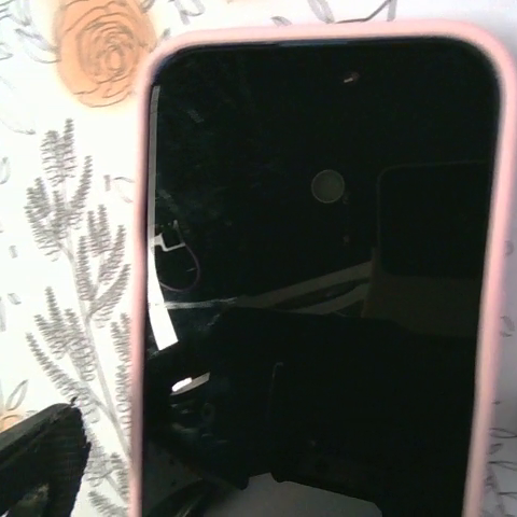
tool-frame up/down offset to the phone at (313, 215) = up: 4 cm
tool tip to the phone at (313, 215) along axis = 2 cm
